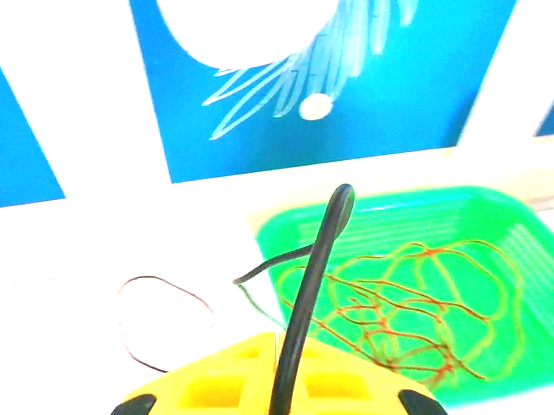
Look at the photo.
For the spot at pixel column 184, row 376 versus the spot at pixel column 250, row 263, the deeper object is the spot at pixel column 250, row 263.
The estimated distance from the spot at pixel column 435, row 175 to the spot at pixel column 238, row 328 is 37.8 centimeters.
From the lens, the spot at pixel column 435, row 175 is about 58.7 centimeters away.
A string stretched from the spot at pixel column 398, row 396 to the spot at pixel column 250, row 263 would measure 36.8 centimeters.
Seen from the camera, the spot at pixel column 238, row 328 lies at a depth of 45.8 centimeters.
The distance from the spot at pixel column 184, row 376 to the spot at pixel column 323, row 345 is 3.1 centimeters.
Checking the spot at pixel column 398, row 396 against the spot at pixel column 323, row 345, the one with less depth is the spot at pixel column 398, row 396.
